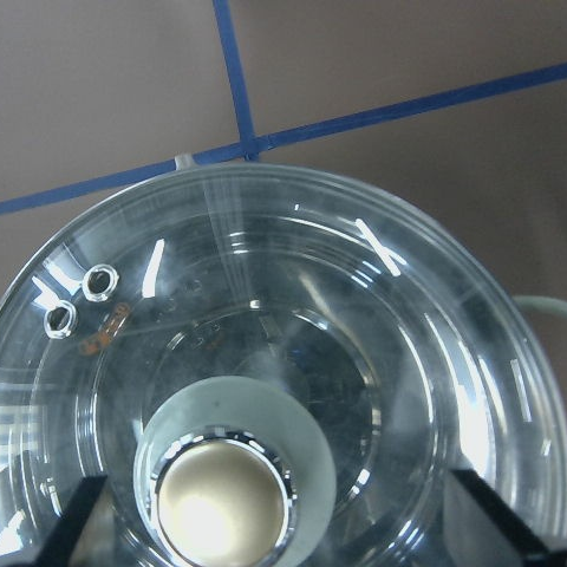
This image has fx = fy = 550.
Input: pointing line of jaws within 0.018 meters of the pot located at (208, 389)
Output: nope
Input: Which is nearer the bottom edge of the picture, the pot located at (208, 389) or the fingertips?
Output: the fingertips
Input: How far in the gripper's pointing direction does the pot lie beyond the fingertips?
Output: approx. 0.024 meters
